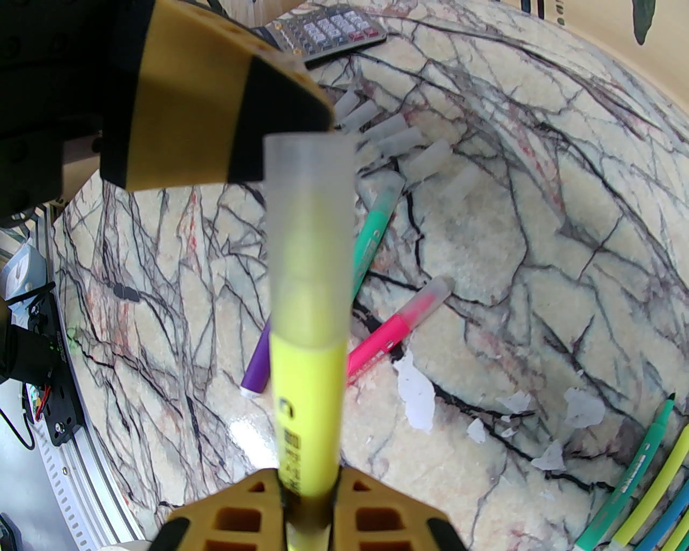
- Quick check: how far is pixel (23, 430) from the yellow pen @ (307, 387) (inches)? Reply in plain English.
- Pixel (23, 430) and the yellow pen @ (307, 387) sit about 19.3 inches from each other.
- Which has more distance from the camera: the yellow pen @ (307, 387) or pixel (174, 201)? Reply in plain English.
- From the camera's viewpoint, the farther of pixel (174, 201) and the yellow pen @ (307, 387) is pixel (174, 201).
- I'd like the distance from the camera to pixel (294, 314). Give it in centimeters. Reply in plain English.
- From where the picture was taken, pixel (294, 314) is about 6.0 centimeters away.
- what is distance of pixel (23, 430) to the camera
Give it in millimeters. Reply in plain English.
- The distance between the lens and pixel (23, 430) is 320 millimeters.
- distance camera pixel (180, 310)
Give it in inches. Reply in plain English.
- From where the picture was taken, pixel (180, 310) is about 11.5 inches away.
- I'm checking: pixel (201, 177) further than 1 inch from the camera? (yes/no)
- Yes
